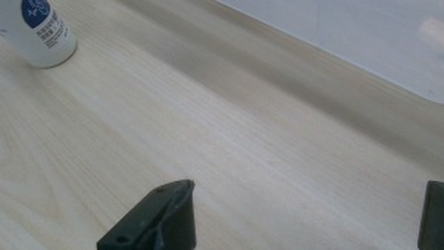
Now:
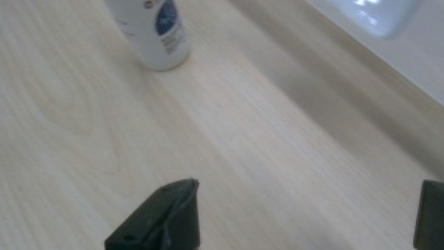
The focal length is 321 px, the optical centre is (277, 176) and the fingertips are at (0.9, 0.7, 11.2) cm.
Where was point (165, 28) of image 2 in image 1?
[37, 20]
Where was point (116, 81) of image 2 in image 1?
[9, 85]
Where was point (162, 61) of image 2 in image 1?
[45, 55]
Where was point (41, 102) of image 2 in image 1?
out of view
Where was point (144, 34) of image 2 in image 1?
[16, 29]
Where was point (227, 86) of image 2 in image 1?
[114, 68]
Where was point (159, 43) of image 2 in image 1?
[35, 37]
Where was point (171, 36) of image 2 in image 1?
[46, 28]
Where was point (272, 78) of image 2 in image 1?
[156, 54]
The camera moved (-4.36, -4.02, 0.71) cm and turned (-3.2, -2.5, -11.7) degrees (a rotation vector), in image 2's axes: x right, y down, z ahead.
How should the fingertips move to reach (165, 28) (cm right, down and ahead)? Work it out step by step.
Same point in image 1: (37, 20)
Lens distortion: small
Without the rotation = (37, 20) rotated by (3.2, 2.5, 11.7) degrees = (89, -43)
Disparity in x = 89 - 165 = -76 px
Pixels from centre = 89 - 277 = -188 px
Depth = (focal length * move right - pixels from centre * move ahead) / disparity = (321 * (-4.36) - (-188) * 0.71) / (-76) = (-1399.56 - (-133.48)) / (-76) = -1266.08 / (-76) = 16.7 cm
Right of the camera = (x - centre x) * depth / focal length = (165 - 277) * 16.7 / 321 = -5.8 cm
Down from the camera = (y - centre y) * depth / focal length = (28 - 176) * 16.7 / 321 = -7.7 cm
Offset = (right, down, depth) - fingertips = (-5.8, -7.7, 16.7) - (0.9, 0.7, 11.2) = (-6.7, -8.4, 5.5) cm
Between the fingers? no
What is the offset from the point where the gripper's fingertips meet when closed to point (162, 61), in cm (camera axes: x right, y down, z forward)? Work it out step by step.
Same point in image 1: (45, 55)
Lens distortion: small
Without the rotation = (45, 55) rotated by (3.2, 2.5, 11.7) degrees = (91, -6)
Disparity in x = 91 - 162 = -71 px
Pixels from centre = 91 - 277 = -186 px
Depth = (focal length * move right - pixels from centre * move ahead) / disparity = (321 * (-4.36) - (-186) * 0.71) / (-71) = (-1399.56 - (-132.06)) / (-71) = -1267.5 / (-71) = 17.9 cm
Right of the camera = (x - centre x) * depth / focal length = (162 - 277) * 17.9 / 321 = -6.4 cm
Down from the camera = (y - centre y) * depth / focal length = (61 - 176) * 17.9 / 321 = -6.4 cm
Offset = (right, down, depth) - fingertips = (-6.4, -6.4, 17.9) - (0.9, 0.7, 11.2) = (-7.3, -7.1, 6.7) cm
Between the fingers? no
